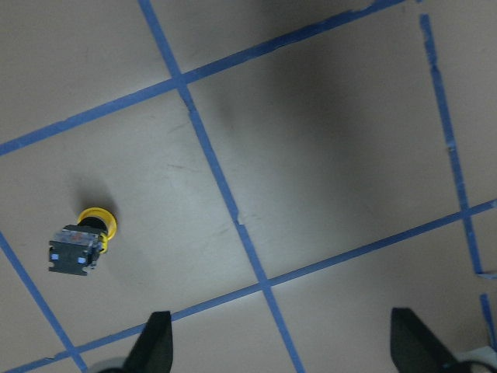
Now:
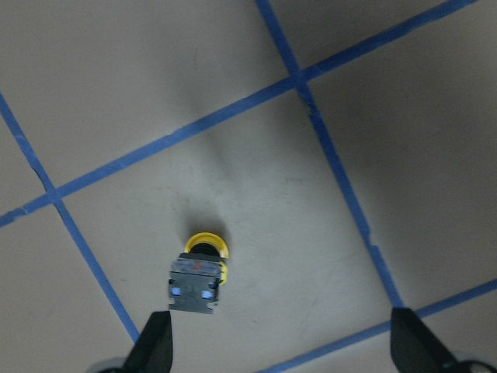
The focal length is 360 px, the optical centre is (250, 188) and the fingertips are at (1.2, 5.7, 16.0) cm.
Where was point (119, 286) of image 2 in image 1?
[19, 250]
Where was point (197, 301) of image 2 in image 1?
[73, 265]
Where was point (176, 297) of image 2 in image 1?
[55, 261]
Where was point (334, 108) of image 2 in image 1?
[210, 109]
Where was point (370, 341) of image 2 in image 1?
[237, 301]
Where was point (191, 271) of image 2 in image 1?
[69, 241]
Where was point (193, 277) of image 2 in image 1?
[70, 246]
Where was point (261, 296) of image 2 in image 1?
[146, 262]
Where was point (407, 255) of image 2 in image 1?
[267, 233]
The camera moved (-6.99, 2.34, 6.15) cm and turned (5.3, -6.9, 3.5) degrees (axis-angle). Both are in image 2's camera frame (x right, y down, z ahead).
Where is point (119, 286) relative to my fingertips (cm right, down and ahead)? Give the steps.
Match in image 1: (19, 250)
Lens distortion: small
With the camera's turn undone = (19, 250) rotated by (-5.3, 6.9, -3.5) degrees = (77, 292)
Disparity in x = 77 − 119 = -42 px
Pixels from centre = 77 − 250 = -173 px
Depth = (focal length × move right − pixels from centre × move ahead) / disparity = (360 × (-6.99) − (-173) × 6.15) / (-42) = (-2516.4 − (-1063.95)) / (-42) = -1452.45 / (-42) = 34.6 cm
Right of the camera = (x − centre x) × depth / focal length = (119 − 250) × 34.6 / 360 = -12.6 cm
Down from the camera = (y − centre y) × depth / focal length = (286 − 188) × 34.6 / 360 = 9.4 cm
Offset = (right, down, depth) − fingertips = (-12.6, 9.4, 34.6) − (1.2, 5.7, 16.0) = (-13.8, 3.7, 18.6) cm
Would the fingertips close on that exact spot? no
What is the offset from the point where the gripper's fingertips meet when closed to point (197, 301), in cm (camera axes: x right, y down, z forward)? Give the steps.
Match in image 1: (73, 265)
Lens distortion: small
With the camera's turn undone = (73, 265) rotated by (-5.3, 6.9, -3.5) degrees = (126, 305)
Disparity in x = 126 − 197 = -71 px
Pixels from centre = 126 − 250 = -124 px
Depth = (focal length × move right − pixels from centre × move ahead) / disparity = (360 × (-6.99) − (-124) × 6.15) / (-71) = (-2516.4 − (-762.6)) / (-71) = -1753.8 / (-71) = 24.7 cm
Right of the camera = (x − centre x) × depth / focal length = (197 − 250) × 24.7 / 360 = -3.6 cm
Down from the camera = (y − centre y) × depth / focal length = (301 − 188) × 24.7 / 360 = 7.8 cm
Offset = (right, down, depth) − fingertips = (-3.6, 7.8, 24.7) − (1.2, 5.7, 16.0) = (-4.8, 2.1, 8.7) cm
Would the fingertips close on that exact spot? no
